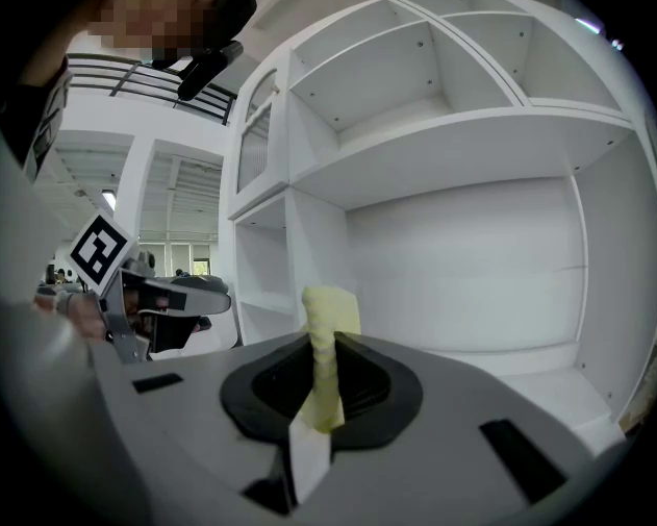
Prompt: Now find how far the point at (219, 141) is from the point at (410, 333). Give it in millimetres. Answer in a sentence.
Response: From the point at (410, 333) to the point at (219, 141) it is 2342 mm.

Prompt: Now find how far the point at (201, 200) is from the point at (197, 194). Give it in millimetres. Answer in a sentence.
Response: From the point at (197, 194) to the point at (201, 200) it is 294 mm.

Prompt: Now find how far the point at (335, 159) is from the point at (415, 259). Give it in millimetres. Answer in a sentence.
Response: From the point at (415, 259) to the point at (335, 159) it is 322 mm.

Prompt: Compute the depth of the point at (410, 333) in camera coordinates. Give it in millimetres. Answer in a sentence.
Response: Judging by eye, the point at (410, 333) is 404 mm from the camera.

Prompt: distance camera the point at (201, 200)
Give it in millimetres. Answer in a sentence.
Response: The point at (201, 200) sits 2508 mm from the camera.

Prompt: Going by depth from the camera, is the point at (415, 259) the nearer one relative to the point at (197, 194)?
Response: yes

